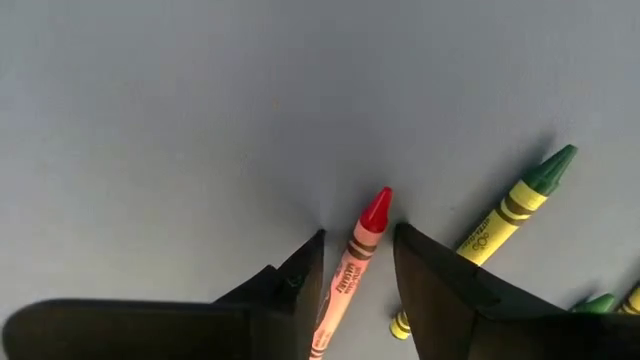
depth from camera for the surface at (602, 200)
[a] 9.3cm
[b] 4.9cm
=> [a] 9.3cm
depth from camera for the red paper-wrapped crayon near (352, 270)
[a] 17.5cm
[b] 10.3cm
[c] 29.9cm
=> [b] 10.3cm
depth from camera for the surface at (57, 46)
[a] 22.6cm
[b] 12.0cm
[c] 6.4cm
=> [c] 6.4cm
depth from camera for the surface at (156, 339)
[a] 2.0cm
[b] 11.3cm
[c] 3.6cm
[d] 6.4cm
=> [c] 3.6cm
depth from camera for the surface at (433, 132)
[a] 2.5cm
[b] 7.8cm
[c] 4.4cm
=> [b] 7.8cm
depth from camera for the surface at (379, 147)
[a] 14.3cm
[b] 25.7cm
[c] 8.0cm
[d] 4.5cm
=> [c] 8.0cm
